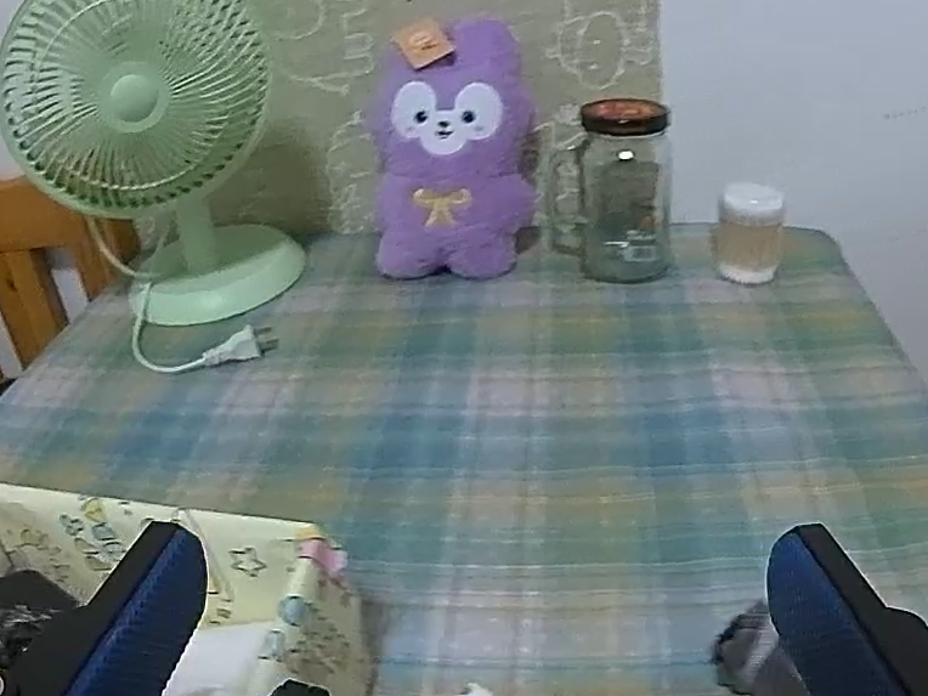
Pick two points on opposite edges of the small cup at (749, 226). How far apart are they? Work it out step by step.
Real span ≈ 8.4 cm
Edge pixels: (744, 285), (753, 183)
Span in pixels = √((753 − 744)² + (285 − 183)²) = 102 px
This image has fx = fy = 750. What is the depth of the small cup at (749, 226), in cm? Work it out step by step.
Distance from the camera = focal length × real span / span in pixels = 750 × 8.4 / 102 = 61.8 cm
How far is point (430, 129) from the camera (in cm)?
59.7
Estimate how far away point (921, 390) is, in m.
0.454
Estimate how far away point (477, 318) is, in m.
0.579
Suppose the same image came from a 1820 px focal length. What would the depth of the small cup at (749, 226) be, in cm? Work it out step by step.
Distance from the camera = focal length × real span / span in pixels = 1820 × 8.4 / 102 = 149.9 cm
